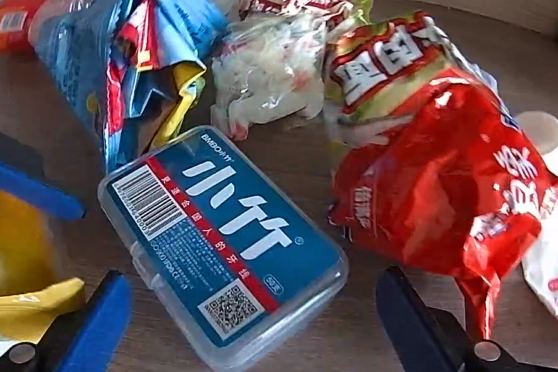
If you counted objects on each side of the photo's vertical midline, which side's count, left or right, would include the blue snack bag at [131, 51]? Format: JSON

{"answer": "left"}

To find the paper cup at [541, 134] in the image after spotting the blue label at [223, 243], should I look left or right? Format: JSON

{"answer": "right"}

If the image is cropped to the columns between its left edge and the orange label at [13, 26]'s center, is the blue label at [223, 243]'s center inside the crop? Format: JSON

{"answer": "no"}

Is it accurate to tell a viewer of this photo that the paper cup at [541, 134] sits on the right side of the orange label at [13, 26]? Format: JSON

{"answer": "yes"}

